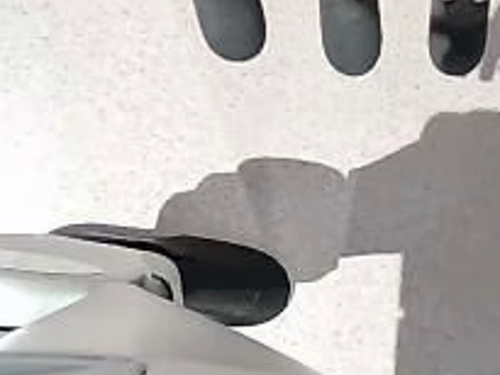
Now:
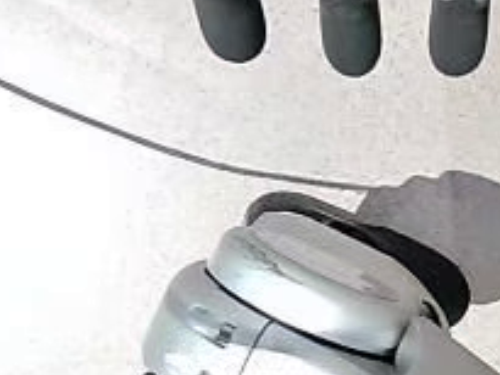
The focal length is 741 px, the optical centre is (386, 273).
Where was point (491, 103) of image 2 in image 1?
[260, 89]
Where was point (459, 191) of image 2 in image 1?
[252, 178]
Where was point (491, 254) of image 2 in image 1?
[302, 235]
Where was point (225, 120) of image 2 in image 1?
out of view
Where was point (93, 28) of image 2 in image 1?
out of view
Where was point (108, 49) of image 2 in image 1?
out of view
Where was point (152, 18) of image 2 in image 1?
out of view
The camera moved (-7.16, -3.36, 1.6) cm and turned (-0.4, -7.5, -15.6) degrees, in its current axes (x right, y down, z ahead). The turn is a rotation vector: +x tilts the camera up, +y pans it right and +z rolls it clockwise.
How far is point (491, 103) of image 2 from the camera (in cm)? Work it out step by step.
Same point in image 1: (260, 89)
Lens distortion: small
Corrected for the turn = (260, 89) rotated by (0.4, 7.5, 15.6) degrees = (411, 71)
Shift in x = 411 - 491 = -80 px
Pixels from centre = 411 - 386 = 25 px
Depth = (focal length * move right - pixels from centre * move ahead) / shift = (741 * (-7.16) - 25 * 1.6) / (-80) = (-5305.56 - 40) / (-80) = -5345.56 / (-80) = 66.8 cm
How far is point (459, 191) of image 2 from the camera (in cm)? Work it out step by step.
Same point in image 1: (252, 178)
Lens distortion: small
Corrected for the turn = (252, 178) rotated by (0.4, 7.5, 15.6) degrees = (380, 155)
Shift in x = 380 - 459 = -79 px
Pixels from centre = 380 - 386 = -6 px
Depth = (focal length * move right - pixels from centre * move ahead) / shift = (741 * (-7.16) - (-6) * 1.6) / (-79) = (-5305.56 - (-9.6)) / (-79) = -5295.96 / (-79) = 67.0 cm
